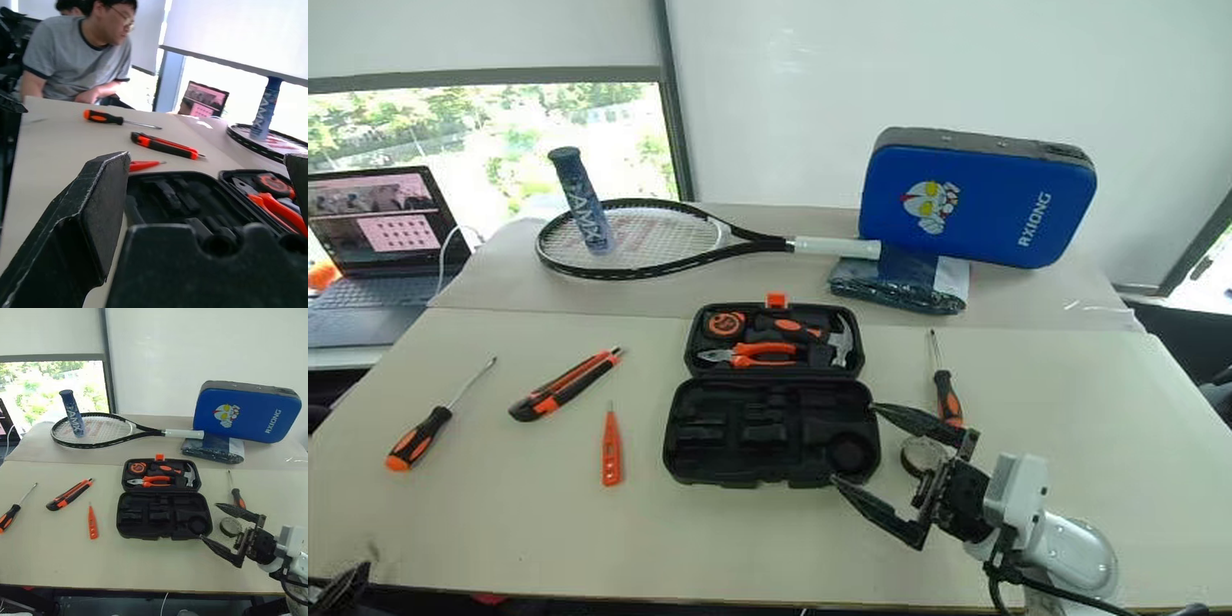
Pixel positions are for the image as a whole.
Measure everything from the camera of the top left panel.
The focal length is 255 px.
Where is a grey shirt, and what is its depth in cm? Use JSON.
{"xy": [79, 54], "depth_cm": 110.8}
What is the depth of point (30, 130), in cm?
40.5
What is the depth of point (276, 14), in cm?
93.6
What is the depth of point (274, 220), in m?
0.275
